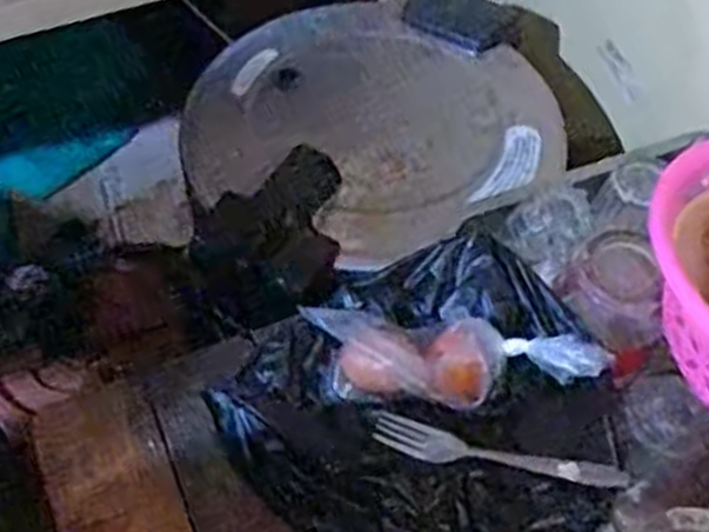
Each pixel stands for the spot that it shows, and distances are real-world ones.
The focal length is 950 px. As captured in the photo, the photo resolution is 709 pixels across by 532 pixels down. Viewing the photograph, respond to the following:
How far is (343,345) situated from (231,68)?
417 mm

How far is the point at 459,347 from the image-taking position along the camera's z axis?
2.017 feet

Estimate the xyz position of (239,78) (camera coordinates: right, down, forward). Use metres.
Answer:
(-0.116, -0.190, 0.955)

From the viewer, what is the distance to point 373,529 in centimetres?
62.5

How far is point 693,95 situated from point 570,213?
0.303m

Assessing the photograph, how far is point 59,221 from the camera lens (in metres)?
1.537

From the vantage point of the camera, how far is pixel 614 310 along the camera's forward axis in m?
0.634

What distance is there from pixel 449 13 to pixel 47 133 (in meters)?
0.779

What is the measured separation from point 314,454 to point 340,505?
0.037m

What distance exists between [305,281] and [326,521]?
0.278 metres

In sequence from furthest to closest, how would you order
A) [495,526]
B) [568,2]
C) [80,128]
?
[80,128] > [568,2] > [495,526]

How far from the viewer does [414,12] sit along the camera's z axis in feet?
3.269

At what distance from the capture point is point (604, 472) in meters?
0.590

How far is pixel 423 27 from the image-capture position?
98.5 centimetres

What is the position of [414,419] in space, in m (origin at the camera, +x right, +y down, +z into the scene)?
(0.041, 0.104, 0.641)

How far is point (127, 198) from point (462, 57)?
74.3 cm

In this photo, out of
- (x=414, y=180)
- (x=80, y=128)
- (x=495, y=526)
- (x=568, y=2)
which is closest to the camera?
(x=495, y=526)

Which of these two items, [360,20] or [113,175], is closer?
[360,20]

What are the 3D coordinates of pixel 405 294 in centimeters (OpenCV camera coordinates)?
(3.7, 2.1, 69.3)

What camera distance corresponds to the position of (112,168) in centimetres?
151.0

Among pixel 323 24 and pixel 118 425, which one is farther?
pixel 323 24

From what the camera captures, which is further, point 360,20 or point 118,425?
point 360,20

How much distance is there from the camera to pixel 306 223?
0.844 m
